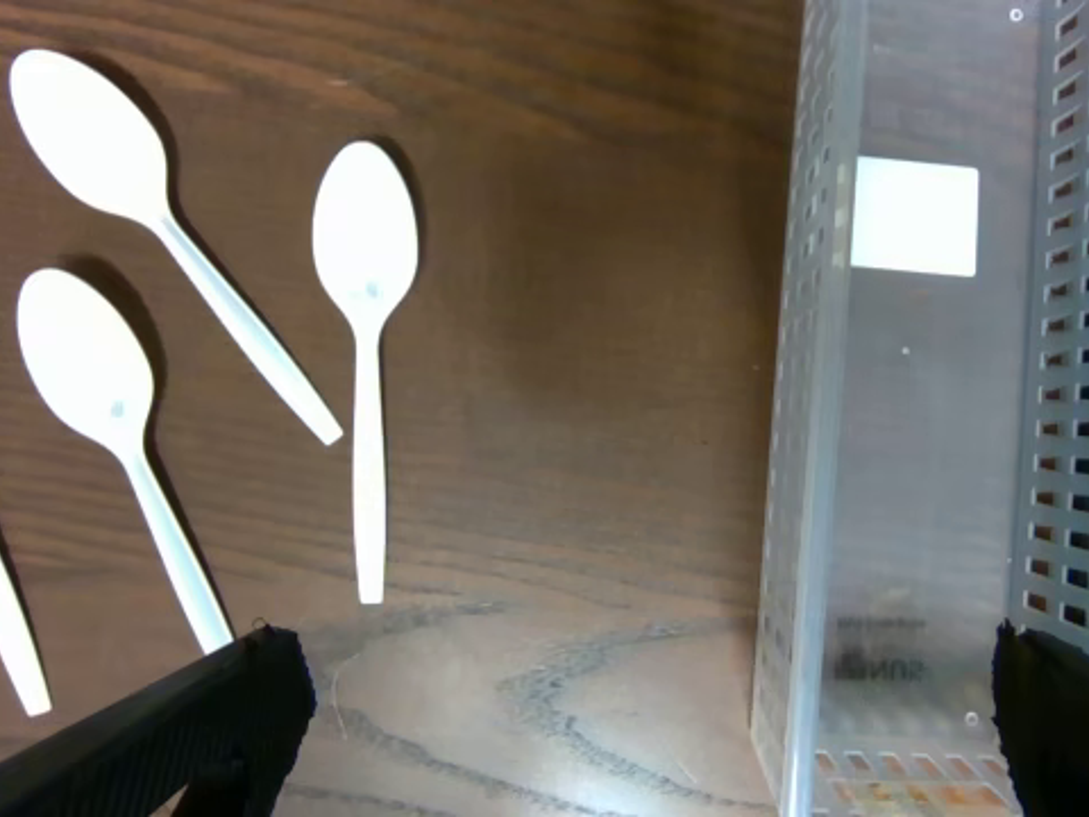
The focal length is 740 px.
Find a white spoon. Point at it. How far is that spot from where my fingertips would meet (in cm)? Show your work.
Where the fingertips would meet: at (634, 669), depth ≈ 9.5 cm
White spoon: at (368, 253), depth ≈ 27.7 cm
Forward = object depth − fingertip depth = 27.7 − 9.5 = 18.2 cm
Right of the fingertips ≈ -10.2 cm
Down from the fingertips ≈ -9.2 cm
Total distance = √(forward² + right² + down²) = √(18.2² + (-10.2)² + (-9.2)²) = 22.8 cm
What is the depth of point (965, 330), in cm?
30.3
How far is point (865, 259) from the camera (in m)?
0.298
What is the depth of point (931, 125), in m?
0.302
